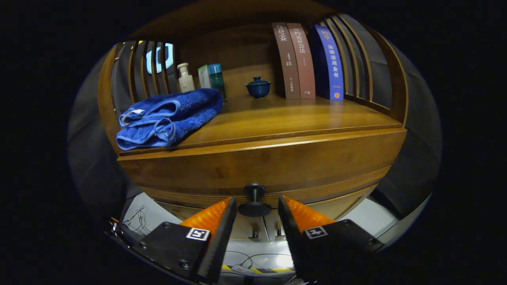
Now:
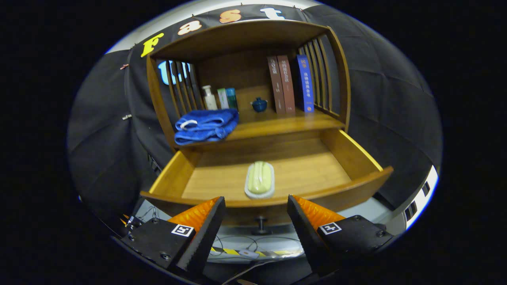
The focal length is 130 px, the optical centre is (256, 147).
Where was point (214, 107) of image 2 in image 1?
[191, 92]
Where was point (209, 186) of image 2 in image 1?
hidden
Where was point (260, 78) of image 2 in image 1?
[261, 56]
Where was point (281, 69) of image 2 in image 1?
[292, 36]
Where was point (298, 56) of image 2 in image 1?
[317, 26]
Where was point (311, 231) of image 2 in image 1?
on the gripper
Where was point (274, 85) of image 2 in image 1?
[283, 57]
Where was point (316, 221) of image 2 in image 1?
on the gripper
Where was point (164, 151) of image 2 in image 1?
hidden
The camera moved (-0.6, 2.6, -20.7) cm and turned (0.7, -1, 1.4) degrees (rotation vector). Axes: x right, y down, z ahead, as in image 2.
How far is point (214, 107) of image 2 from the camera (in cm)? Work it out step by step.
Match in image 1: (191, 92)
Lens distortion: too large to triangulate
Depth ~ 52.0 cm
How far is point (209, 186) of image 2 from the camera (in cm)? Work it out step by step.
Match in image 1: hidden, so can't triangulate
Depth ~ 35.5 cm
